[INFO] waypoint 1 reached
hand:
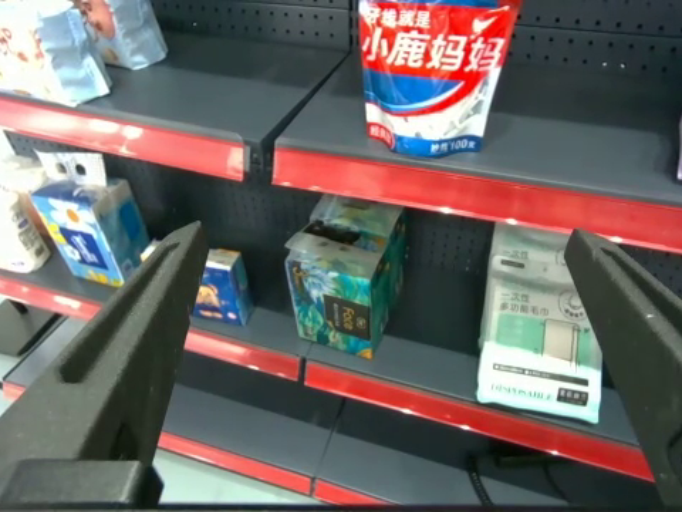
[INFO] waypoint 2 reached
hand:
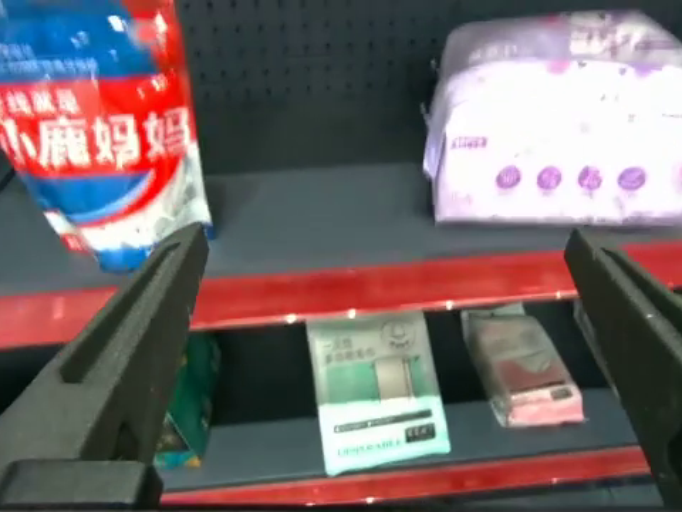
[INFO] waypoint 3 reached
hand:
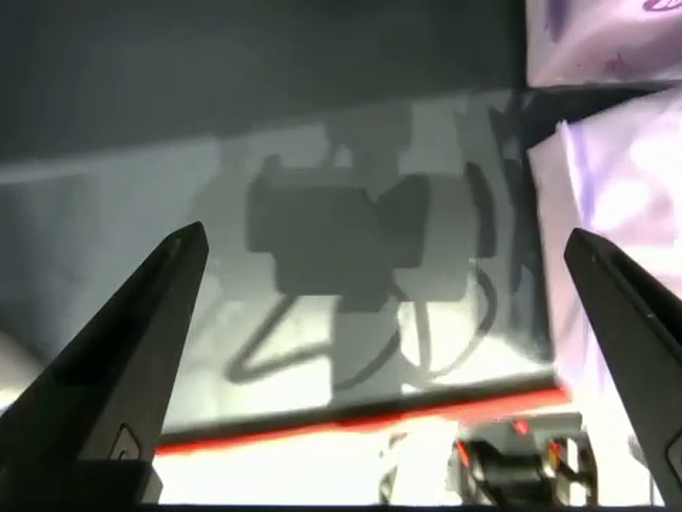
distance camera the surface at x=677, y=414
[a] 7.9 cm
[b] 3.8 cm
a

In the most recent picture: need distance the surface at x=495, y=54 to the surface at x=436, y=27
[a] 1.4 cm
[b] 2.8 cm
b

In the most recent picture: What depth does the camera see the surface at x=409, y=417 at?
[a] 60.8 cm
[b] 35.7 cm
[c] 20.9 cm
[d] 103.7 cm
c

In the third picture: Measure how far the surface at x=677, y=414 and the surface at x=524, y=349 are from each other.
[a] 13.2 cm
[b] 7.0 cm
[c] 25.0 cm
a

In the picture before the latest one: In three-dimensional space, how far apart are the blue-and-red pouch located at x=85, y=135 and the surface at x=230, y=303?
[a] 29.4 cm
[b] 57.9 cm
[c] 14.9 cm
c

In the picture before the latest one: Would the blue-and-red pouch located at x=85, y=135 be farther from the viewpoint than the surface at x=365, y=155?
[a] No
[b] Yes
a

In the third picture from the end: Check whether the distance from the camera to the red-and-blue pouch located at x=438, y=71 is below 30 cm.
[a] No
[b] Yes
a

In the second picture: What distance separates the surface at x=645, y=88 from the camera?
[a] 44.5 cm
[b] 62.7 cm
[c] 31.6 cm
c

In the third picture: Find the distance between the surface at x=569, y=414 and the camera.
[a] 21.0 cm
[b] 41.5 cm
a

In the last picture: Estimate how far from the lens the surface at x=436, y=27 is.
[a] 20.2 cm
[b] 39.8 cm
a

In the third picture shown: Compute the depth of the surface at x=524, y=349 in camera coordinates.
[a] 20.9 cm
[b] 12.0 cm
a

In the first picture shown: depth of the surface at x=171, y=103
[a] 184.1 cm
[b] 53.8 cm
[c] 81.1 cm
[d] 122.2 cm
b

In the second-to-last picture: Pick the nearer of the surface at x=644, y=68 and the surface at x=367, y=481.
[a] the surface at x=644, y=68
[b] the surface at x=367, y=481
a

